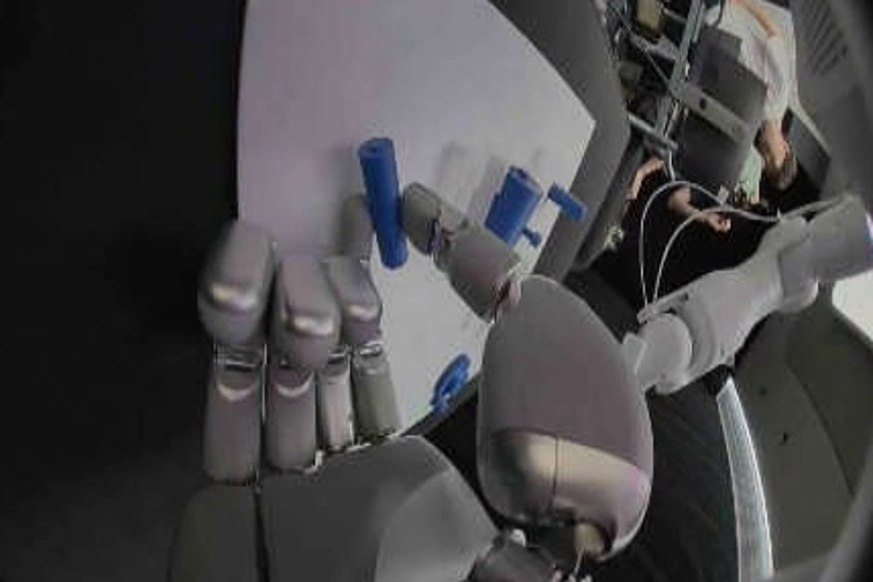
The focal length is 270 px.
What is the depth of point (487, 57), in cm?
12.5
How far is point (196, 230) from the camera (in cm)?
8.5
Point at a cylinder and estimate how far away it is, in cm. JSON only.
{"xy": [385, 200], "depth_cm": 11.3}
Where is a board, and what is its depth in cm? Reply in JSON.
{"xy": [351, 21], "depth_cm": 7.9}
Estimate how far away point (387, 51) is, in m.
0.094
